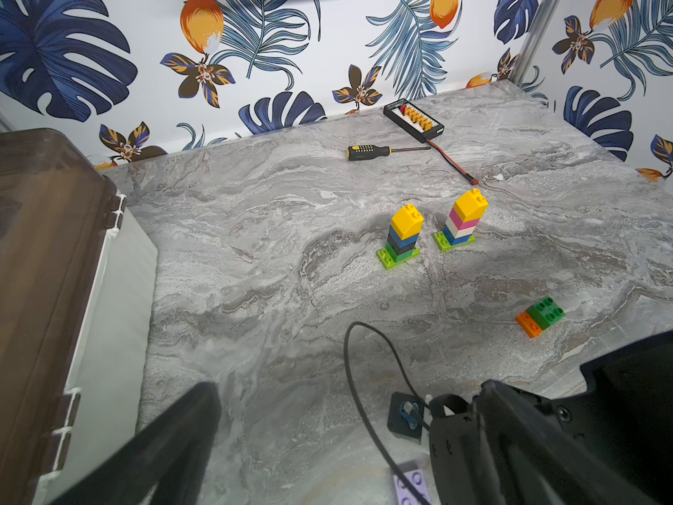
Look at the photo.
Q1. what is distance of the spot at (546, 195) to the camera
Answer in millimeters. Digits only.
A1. 533

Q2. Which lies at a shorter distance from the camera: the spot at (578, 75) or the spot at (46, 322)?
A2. spot at (46, 322)

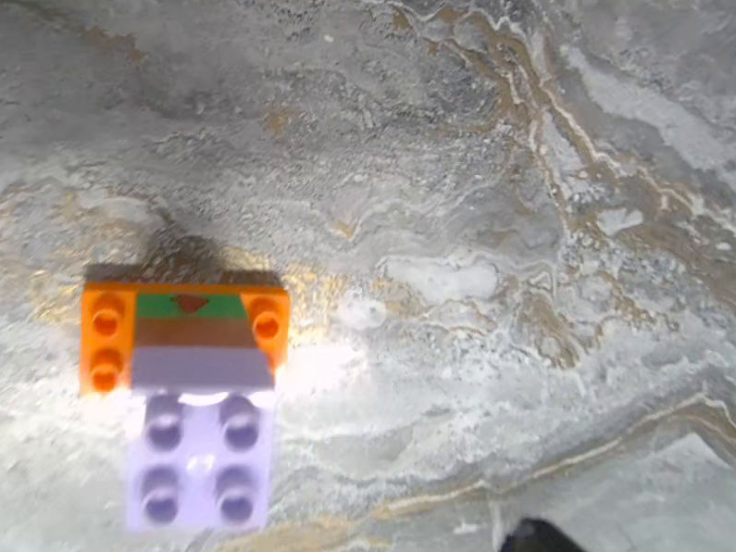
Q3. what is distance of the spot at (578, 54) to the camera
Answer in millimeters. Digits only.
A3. 208

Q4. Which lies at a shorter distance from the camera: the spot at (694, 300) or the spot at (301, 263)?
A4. spot at (301, 263)

